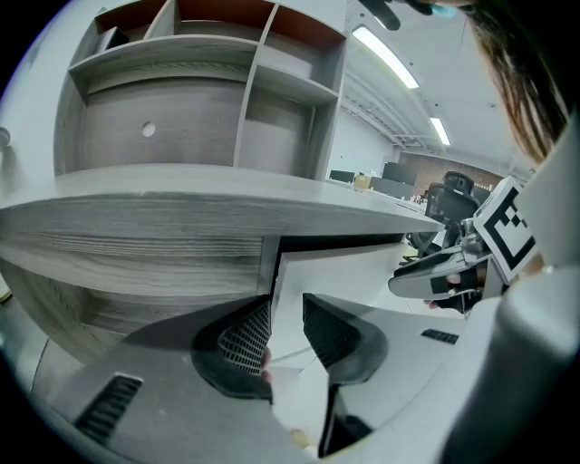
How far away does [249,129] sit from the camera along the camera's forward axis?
14.38 inches

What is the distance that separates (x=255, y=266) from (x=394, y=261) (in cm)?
18.3

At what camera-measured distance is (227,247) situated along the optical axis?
0.261ft

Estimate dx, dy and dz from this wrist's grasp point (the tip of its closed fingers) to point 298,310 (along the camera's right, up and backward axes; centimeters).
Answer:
(0.2, -2.7, -1.5)

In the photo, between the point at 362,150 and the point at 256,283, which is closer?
the point at 256,283

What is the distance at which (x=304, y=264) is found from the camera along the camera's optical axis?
0.107m

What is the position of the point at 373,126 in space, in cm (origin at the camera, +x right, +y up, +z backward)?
(250.8, 306.5, -310.3)

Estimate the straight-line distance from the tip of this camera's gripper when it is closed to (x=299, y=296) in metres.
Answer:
0.011

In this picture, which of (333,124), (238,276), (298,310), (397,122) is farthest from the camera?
(397,122)

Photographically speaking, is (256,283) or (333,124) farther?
(333,124)

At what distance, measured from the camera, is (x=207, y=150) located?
1.143ft

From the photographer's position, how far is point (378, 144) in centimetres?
352.8

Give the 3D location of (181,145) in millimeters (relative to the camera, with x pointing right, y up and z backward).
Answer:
(-323, 255, -312)

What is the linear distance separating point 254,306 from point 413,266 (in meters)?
0.222

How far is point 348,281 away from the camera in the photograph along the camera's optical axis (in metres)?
0.134

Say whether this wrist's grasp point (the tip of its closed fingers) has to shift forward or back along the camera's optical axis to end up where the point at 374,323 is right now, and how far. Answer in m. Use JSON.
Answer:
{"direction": "back", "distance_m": 0.052}

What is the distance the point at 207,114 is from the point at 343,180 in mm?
3062

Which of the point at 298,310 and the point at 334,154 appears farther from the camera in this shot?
the point at 334,154

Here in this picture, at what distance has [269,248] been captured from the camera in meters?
0.092

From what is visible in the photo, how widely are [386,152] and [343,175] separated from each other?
2.704 meters

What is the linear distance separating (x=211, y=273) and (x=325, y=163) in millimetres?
423

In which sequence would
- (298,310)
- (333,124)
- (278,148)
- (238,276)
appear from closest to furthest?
(238,276) < (298,310) < (333,124) < (278,148)

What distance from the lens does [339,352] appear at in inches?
2.48

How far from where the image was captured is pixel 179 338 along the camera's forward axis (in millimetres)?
44

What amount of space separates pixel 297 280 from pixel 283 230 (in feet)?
0.272

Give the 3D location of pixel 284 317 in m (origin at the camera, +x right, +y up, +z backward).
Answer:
(-0.005, -0.088, -0.124)

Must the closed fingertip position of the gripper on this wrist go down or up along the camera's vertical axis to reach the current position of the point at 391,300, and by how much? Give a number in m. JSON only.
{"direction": "down", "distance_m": 0.499}
